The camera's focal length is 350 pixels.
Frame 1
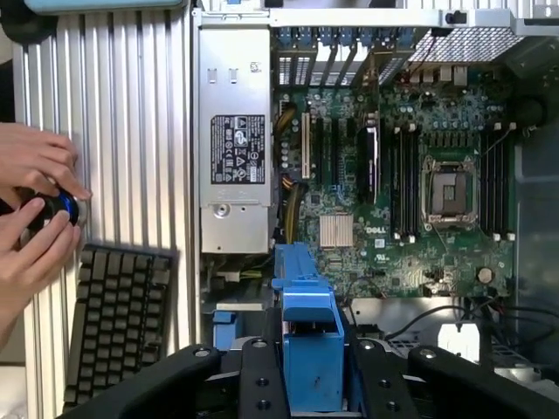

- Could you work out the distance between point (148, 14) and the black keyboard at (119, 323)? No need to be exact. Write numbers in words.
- forty-three centimetres
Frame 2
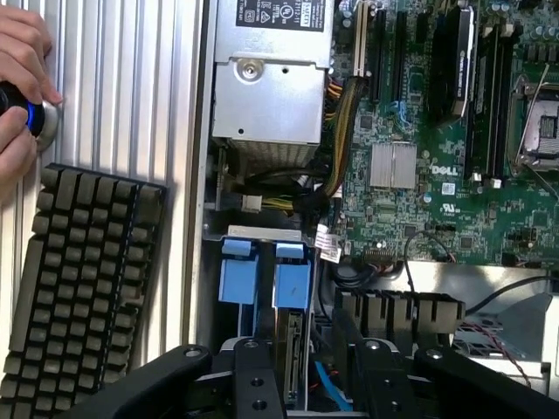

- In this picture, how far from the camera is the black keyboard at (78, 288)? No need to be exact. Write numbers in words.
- thirty-four centimetres
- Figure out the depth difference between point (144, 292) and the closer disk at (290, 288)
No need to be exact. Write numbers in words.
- fourteen centimetres
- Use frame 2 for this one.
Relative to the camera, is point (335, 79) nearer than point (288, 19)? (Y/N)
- N
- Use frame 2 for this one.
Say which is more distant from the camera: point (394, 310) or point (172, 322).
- point (172, 322)
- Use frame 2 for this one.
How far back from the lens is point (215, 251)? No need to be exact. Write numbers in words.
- twenty-two centimetres
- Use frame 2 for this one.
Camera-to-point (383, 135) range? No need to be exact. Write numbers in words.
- thirty-four centimetres
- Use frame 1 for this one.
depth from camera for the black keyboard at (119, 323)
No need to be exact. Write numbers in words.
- forty-six centimetres
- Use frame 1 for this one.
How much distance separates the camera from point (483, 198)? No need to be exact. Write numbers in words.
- forty-seven centimetres
